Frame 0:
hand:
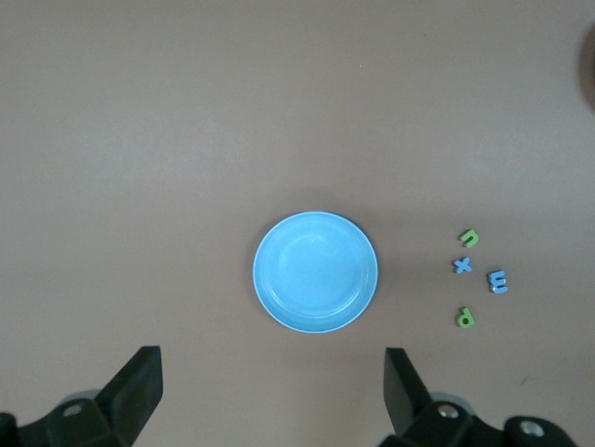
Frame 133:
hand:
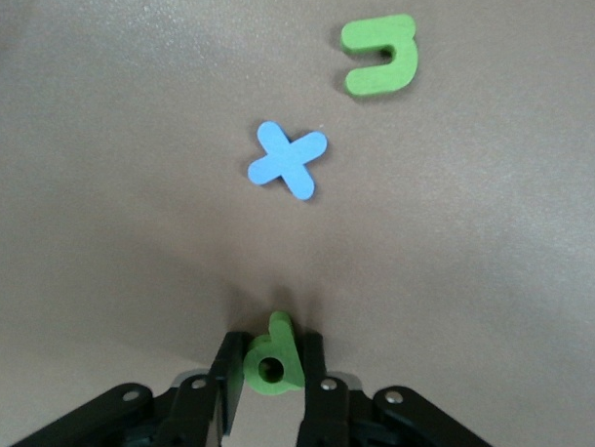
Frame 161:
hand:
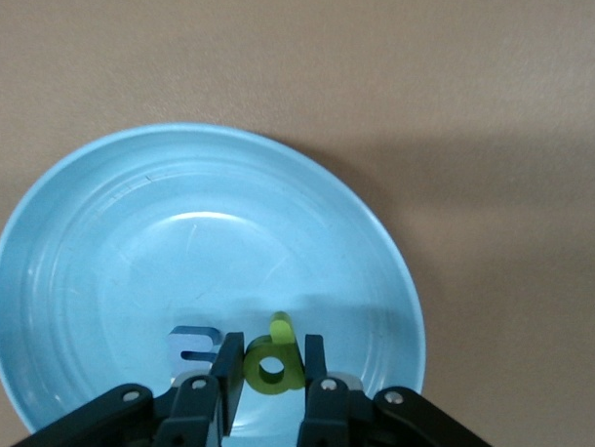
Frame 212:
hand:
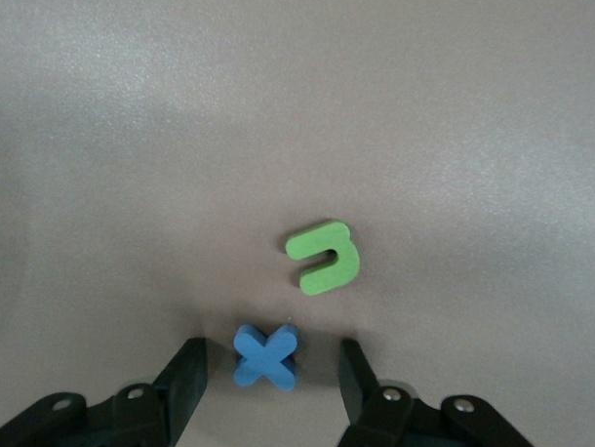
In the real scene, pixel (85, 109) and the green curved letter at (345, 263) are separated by 11.1 cm, point to point.
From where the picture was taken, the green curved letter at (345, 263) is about 13.7 cm away.
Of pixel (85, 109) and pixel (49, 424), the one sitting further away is pixel (85, 109).
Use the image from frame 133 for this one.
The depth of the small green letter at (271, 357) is 15.5 cm.
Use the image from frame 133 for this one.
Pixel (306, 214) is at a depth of 14.3 cm.
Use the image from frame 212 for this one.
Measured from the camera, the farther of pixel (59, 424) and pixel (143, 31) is pixel (143, 31).
